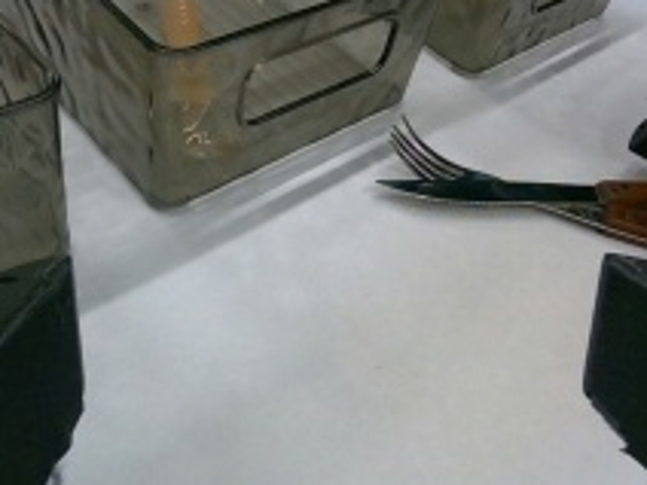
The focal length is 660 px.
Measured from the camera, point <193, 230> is 0.261 meters away.
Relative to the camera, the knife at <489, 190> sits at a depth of 0.300 meters.
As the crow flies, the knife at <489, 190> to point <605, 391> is 0.213 meters.
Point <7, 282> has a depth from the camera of 0.086 meters.
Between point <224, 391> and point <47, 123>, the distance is 0.101 meters.
